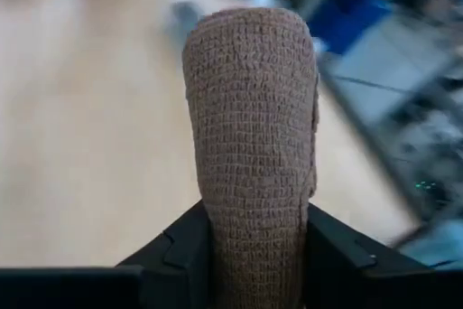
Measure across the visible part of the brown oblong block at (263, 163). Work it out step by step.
True span ~ 3.6 cm
Edge pixels: (196, 163), (315, 163)
Apparent span = 315 - 196 = 119 px
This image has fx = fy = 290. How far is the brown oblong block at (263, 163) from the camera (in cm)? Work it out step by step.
Distance from the camera = focal length * true span / apparent span = 290 * 3.6 / 119 = 8.8 cm
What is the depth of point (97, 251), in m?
0.226
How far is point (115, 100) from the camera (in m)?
0.327
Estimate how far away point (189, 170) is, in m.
0.320
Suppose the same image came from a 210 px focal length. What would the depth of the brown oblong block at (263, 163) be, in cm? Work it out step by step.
Distance from the camera = focal length * true span / apparent span = 210 * 3.6 / 119 = 6.4 cm
